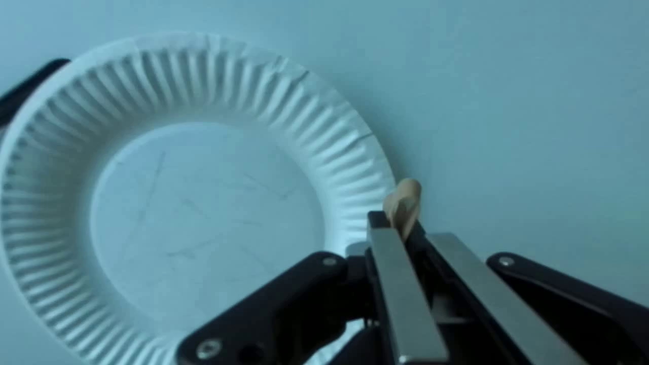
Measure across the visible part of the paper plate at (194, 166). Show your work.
Real size ≈ 20.9 cm
Edge pixels: (15, 281), (324, 82)
Size in the image = √((324 - 15)² + (281 - 82)²) = 368 px
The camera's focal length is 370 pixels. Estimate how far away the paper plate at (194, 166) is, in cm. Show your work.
Distance = focal length × real size / size in the image = 370 × 20.9 / 368 = 21.0 cm
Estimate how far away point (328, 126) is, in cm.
20.3
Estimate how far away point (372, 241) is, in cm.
13.4
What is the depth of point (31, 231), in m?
0.210
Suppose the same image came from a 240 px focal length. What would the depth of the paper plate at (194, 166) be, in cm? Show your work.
Distance = focal length × real size / size in the image = 240 × 20.9 / 368 = 13.6 cm
